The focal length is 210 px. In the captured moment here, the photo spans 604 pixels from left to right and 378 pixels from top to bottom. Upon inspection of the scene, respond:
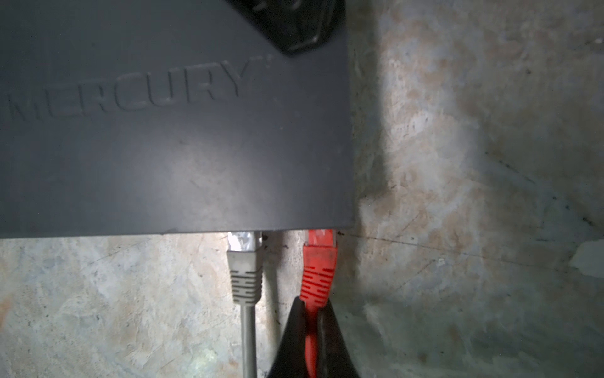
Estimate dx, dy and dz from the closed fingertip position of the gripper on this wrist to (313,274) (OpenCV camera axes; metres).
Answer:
(0.002, -0.018, -0.011)

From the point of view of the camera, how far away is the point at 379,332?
0.326 ft

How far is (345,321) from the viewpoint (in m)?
0.10

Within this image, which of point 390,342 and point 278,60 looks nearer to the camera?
point 278,60

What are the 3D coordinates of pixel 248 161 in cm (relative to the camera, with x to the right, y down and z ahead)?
(-2.2, -0.8, 7.6)

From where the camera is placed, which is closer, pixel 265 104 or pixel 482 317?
pixel 265 104

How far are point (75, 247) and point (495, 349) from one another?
0.21 m

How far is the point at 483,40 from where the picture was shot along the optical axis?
0.08 metres

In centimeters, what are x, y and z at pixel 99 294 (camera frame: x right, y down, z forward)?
(-11.7, 5.6, 11.7)

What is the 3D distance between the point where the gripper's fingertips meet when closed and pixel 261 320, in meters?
0.03

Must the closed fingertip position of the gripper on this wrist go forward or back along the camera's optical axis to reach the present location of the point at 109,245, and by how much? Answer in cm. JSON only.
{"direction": "forward", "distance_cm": 2.0}

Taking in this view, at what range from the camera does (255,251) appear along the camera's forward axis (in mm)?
87

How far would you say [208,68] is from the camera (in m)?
0.07

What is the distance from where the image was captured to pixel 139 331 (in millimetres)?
116

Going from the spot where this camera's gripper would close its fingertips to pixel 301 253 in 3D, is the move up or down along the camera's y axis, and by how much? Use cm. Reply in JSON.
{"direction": "up", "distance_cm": 2.1}

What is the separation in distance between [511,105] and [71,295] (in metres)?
0.23

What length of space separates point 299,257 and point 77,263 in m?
0.12

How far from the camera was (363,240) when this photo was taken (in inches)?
3.80

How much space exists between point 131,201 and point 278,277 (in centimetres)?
6.9

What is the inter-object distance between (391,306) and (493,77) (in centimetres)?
10.0

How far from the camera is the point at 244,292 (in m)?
0.09

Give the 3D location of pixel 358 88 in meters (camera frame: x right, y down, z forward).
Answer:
(0.021, -0.039, 0.091)

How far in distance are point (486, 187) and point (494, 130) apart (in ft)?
0.07

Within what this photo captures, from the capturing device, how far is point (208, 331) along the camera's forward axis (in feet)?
0.36
